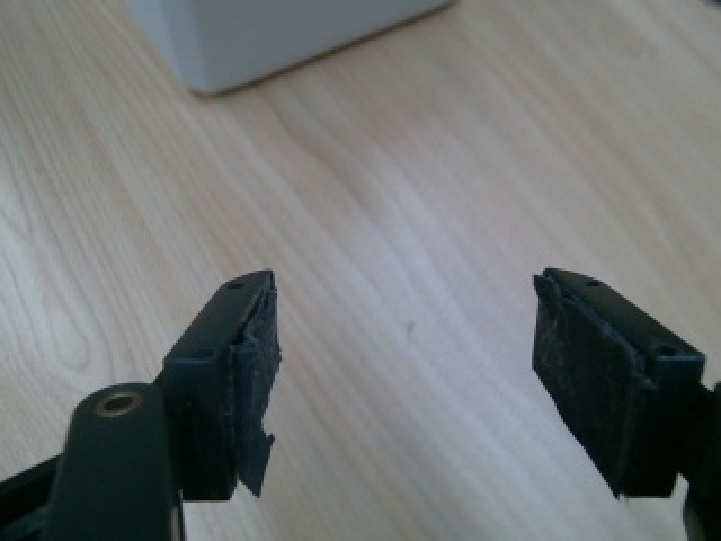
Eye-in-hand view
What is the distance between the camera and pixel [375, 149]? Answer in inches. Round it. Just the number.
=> 8
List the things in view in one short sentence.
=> There are two black gripper fingers, a light wood-grain surface and part of a pale grey object with a rounded corner.
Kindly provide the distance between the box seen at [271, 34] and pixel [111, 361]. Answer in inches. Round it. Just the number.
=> 5
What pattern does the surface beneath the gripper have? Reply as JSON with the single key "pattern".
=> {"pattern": "wood grain"}
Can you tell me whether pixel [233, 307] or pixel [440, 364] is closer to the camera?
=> pixel [233, 307]
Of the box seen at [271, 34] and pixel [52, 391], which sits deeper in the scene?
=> box seen at [271, 34]
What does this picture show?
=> Two black gripper fingers are held open over a light wood-grain surface, with the lower part of a pale grey, box-like object at the top.
